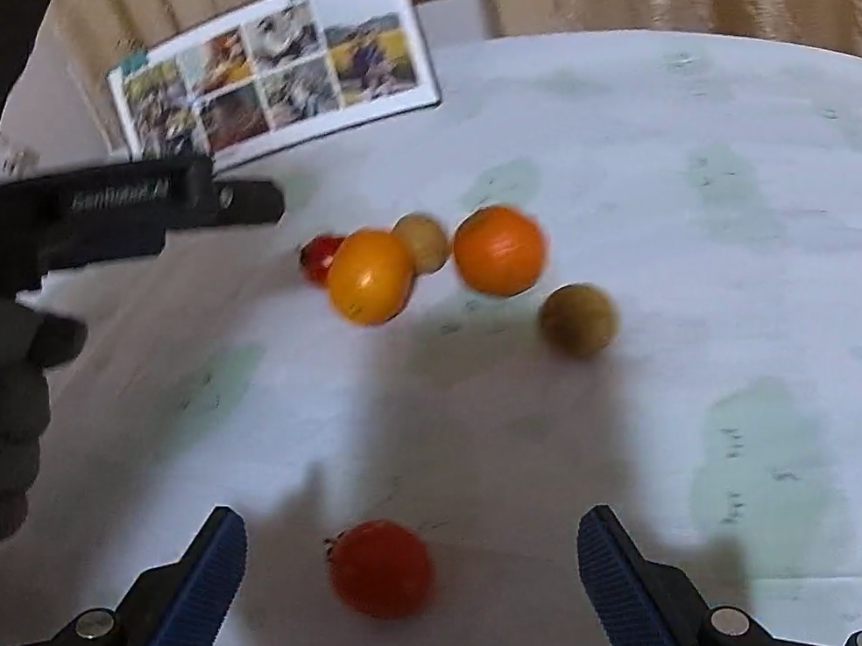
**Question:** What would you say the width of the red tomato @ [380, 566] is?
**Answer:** ~2.6 centimetres

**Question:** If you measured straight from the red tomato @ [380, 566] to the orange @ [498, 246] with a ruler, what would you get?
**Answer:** ~12.7 centimetres

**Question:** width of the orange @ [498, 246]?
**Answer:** ~3.7 centimetres

